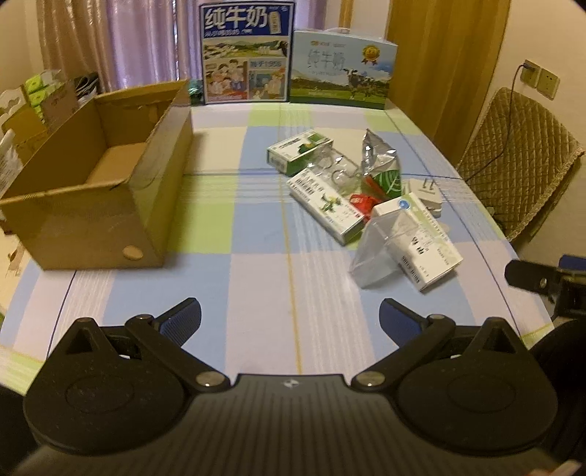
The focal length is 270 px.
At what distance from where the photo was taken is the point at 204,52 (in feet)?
1.751

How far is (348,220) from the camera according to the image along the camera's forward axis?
33.7 centimetres

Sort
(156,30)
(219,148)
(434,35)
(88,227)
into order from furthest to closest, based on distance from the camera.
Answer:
(156,30)
(434,35)
(219,148)
(88,227)

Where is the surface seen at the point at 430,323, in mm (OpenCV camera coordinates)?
(50, 33, 86)

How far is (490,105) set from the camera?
2.383 ft

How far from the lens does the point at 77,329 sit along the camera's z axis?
0.229ft

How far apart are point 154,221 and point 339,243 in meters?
0.229

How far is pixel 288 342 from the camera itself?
257 mm

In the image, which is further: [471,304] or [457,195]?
[457,195]

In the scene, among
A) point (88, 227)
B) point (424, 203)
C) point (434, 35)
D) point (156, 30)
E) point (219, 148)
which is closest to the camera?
point (88, 227)

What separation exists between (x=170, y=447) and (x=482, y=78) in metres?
1.234

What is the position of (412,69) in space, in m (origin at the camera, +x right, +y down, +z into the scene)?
(0.393, -0.532, 0.712)

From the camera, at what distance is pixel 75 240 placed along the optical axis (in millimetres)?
240

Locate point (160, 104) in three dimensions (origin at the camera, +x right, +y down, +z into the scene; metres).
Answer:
(-0.255, -0.249, 0.445)

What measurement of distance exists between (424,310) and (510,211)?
725 millimetres

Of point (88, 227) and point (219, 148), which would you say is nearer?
point (88, 227)

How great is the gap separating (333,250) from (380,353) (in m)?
0.141

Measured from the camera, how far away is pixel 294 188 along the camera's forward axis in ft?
1.280

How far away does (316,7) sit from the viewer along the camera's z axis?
1.145 m

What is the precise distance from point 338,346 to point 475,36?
3.568ft

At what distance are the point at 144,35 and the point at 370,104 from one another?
56.03 inches

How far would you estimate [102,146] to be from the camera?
17.99 inches
